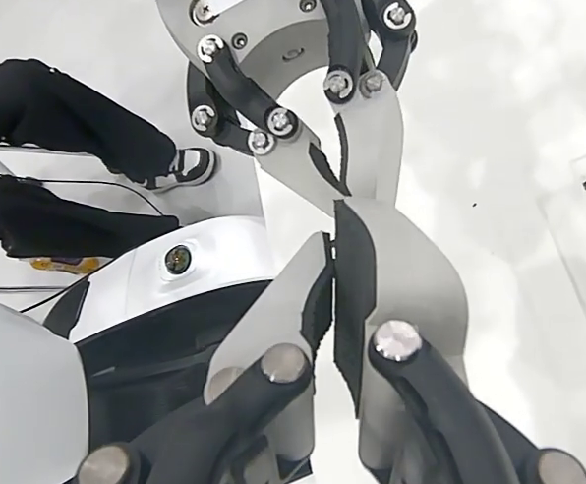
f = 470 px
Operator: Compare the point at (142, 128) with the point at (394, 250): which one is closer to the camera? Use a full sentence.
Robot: Depth-wise, of the point at (142, 128) and the point at (394, 250), the nearer is the point at (394, 250).
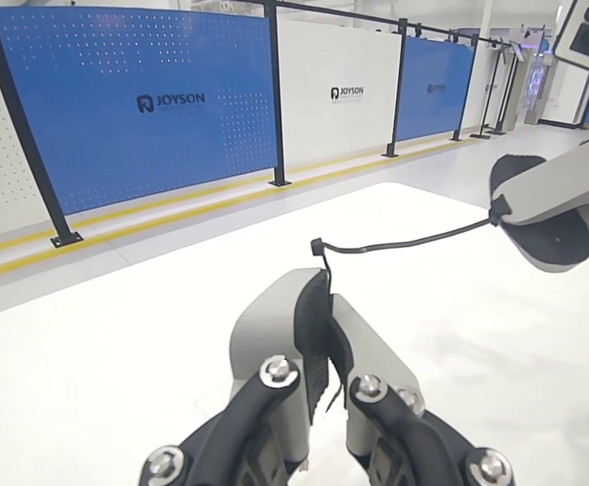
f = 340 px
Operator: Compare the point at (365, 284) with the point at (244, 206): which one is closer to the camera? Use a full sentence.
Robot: Depth-wise, of the point at (365, 284) and the point at (244, 206), the nearer is the point at (365, 284).
